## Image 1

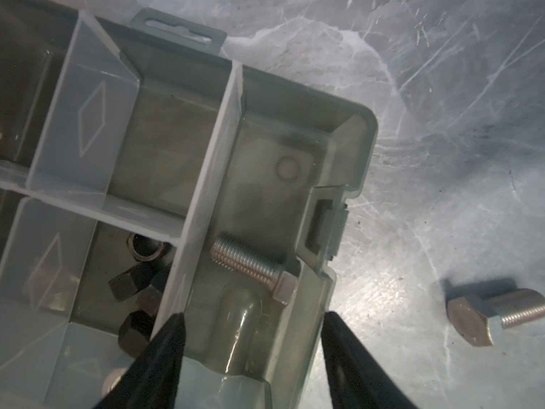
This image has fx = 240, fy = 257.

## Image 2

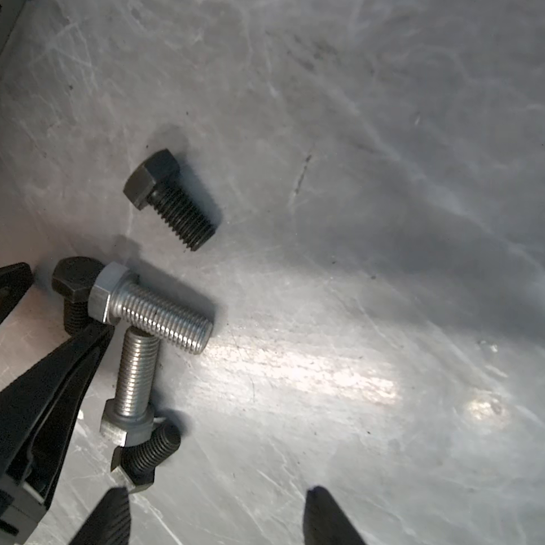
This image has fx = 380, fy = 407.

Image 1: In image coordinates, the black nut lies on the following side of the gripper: left.
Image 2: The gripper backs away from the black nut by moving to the right.
